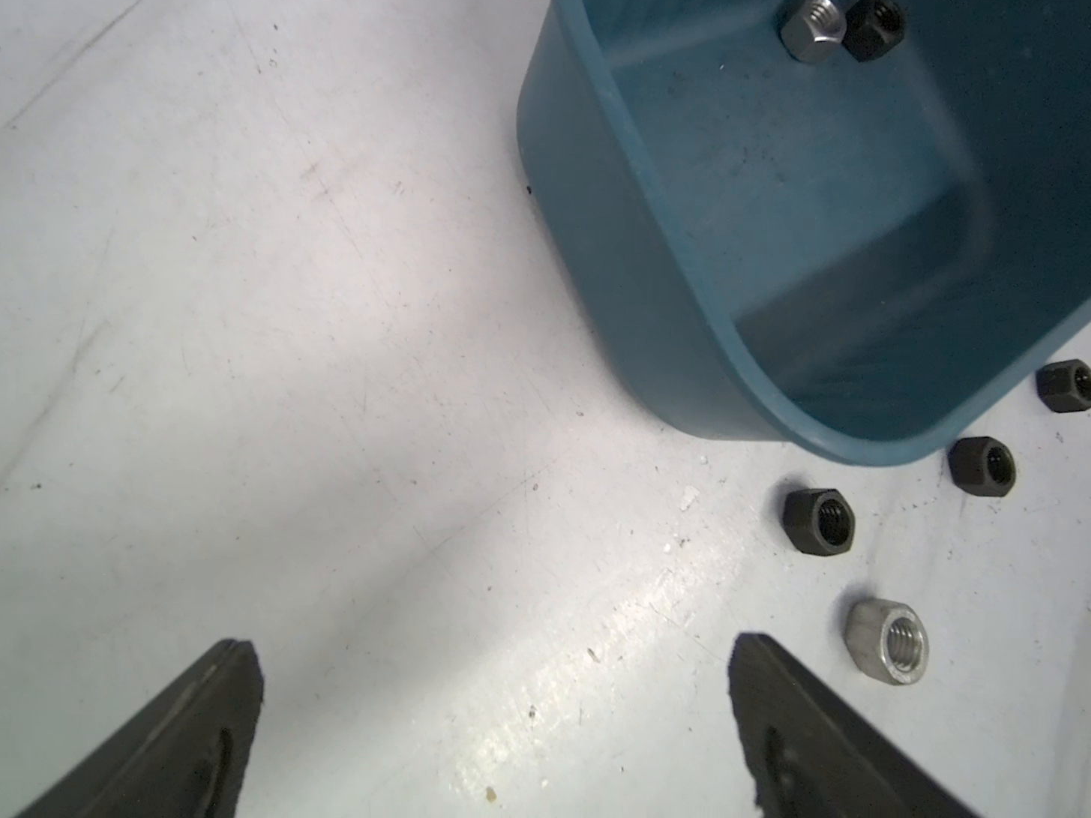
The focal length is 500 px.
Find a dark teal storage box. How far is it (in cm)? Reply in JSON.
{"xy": [842, 238], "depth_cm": 21.4}
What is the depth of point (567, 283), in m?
0.17
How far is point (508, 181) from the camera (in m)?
0.17
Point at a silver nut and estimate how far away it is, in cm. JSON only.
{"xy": [887, 641], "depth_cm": 18.5}
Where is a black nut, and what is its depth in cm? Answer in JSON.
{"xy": [982, 463], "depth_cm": 20.6}
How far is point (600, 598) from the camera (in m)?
0.16
